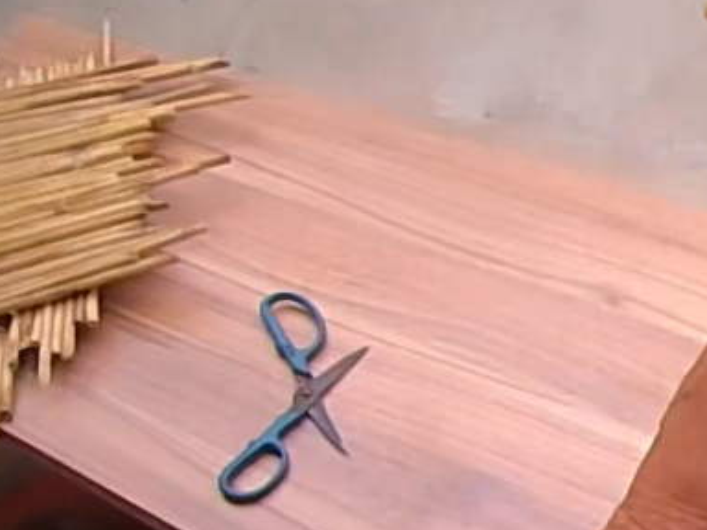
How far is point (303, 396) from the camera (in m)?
0.847
